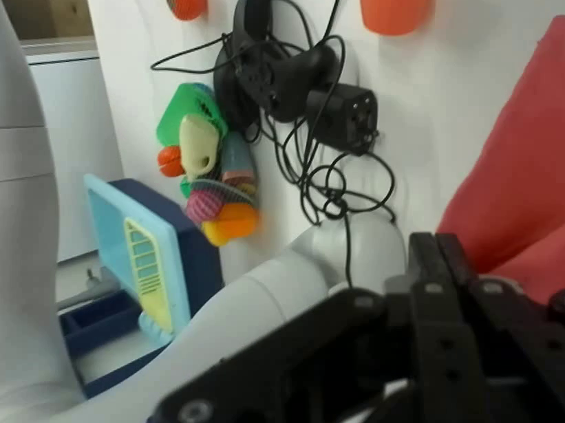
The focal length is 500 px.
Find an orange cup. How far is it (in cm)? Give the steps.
Pixel: (394, 3)
Edges: (360, 1), (434, 1)
Apparent size = 434 − 360 = 74 px
True size ≈ 6.4 cm
Distance from the camera = focal length × true size ÷ apparent size = 500 × 6.4 ÷ 74 = 43.2 cm
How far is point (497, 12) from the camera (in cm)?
38.0
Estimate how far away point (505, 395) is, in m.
0.092
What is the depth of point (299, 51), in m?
0.572
